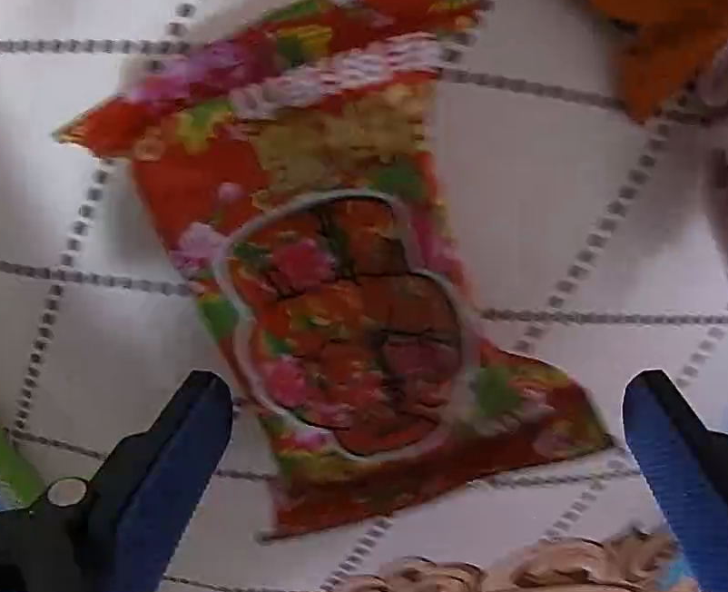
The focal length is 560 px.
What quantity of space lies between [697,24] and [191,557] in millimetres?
176

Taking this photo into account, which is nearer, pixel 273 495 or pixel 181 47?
pixel 181 47

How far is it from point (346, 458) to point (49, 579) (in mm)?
74

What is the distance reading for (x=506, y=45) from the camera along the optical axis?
3.70 inches

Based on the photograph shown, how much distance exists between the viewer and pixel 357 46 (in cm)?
8.9

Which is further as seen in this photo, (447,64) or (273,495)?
(273,495)

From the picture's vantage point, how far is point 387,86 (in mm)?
93

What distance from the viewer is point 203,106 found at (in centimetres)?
9.2

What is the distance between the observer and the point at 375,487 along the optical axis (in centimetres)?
12.4

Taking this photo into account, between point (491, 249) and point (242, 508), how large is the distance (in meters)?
0.088

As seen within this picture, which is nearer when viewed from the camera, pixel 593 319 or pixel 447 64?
pixel 447 64

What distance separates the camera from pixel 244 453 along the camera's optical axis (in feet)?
0.411

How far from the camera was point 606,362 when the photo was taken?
121 mm

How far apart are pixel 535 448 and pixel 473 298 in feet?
0.128

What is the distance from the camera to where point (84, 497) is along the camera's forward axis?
73 mm

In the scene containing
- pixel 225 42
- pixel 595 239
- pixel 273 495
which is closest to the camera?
pixel 225 42

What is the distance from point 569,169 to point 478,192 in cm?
1.9

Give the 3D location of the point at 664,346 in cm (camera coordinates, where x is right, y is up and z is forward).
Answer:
(7.2, -1.4, 12.1)

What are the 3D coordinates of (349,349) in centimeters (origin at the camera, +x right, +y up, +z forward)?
(-0.3, -1.1, 11.1)

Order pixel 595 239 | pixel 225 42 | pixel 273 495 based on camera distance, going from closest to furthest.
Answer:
pixel 225 42, pixel 595 239, pixel 273 495

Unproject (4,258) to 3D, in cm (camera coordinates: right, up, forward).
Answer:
(-8.0, 0.5, 10.5)

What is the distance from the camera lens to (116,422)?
0.121m

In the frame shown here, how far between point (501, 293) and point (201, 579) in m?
0.117
